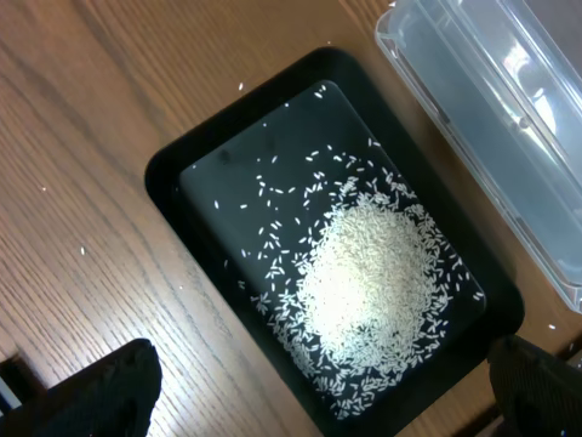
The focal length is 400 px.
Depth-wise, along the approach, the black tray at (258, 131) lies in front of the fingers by 26 cm.
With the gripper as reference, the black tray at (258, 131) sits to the left.
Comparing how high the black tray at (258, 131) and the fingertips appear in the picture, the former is higher.
